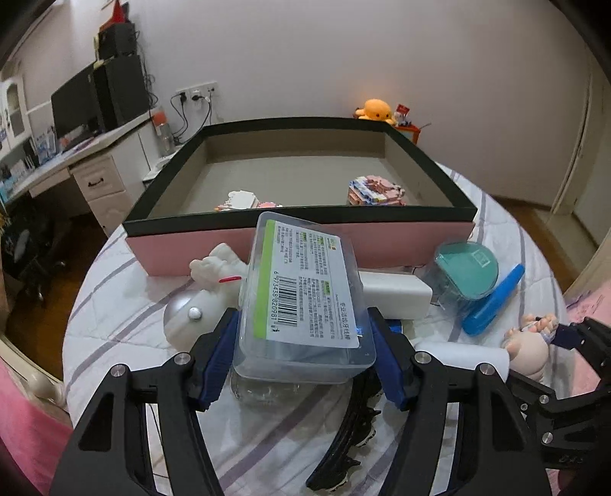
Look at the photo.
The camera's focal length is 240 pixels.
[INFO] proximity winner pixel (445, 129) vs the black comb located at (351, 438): black comb located at (351, 438)
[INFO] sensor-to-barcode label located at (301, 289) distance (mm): 103
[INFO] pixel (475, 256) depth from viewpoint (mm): 152
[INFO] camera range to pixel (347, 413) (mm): 104
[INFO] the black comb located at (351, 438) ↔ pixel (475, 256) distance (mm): 160
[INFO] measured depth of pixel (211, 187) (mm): 270
